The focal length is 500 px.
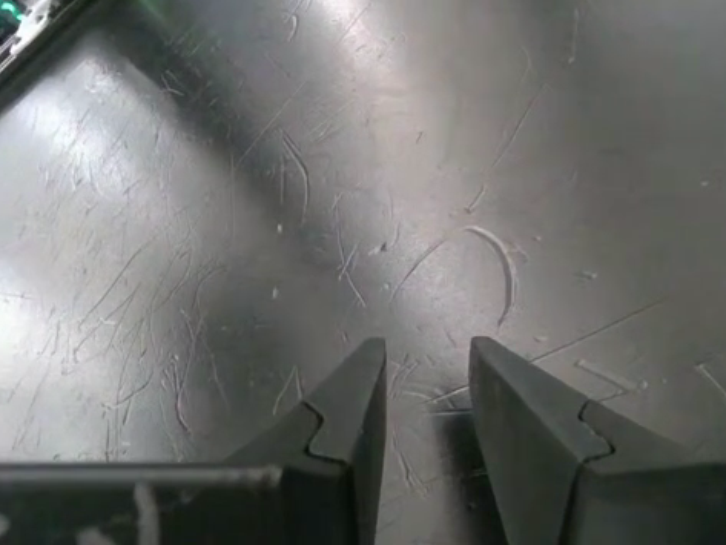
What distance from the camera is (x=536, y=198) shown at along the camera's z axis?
114 millimetres

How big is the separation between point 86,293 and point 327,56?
0.142 metres

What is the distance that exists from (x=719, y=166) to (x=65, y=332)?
23.4cm

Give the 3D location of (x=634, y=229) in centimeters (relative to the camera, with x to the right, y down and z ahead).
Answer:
(5.6, -0.9, 10.0)

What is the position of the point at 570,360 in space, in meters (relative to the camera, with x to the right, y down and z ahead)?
(0.041, 0.017, 0.097)

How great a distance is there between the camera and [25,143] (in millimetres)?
329

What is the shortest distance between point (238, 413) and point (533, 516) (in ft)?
0.316

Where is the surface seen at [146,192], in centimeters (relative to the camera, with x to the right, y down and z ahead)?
(-9.6, -3.5, 22.5)

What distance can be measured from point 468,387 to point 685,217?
5.6cm

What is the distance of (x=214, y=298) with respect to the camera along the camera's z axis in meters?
0.172

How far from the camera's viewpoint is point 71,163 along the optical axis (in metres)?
0.280

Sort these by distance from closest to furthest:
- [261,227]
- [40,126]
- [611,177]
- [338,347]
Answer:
[611,177] → [338,347] → [261,227] → [40,126]

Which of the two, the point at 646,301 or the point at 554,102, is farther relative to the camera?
the point at 554,102

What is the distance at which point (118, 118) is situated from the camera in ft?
0.888

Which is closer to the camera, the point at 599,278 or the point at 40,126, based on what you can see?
the point at 599,278

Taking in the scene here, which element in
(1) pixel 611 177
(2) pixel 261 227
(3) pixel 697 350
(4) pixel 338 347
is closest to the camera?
(3) pixel 697 350

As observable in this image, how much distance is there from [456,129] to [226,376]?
10.0 centimetres

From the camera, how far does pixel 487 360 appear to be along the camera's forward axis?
92mm

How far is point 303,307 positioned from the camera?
14.1 cm

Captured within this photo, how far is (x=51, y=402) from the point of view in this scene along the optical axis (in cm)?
19.8

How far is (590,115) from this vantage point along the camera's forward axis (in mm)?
114

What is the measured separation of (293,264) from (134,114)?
0.553 ft

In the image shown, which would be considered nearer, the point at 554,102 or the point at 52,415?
the point at 554,102
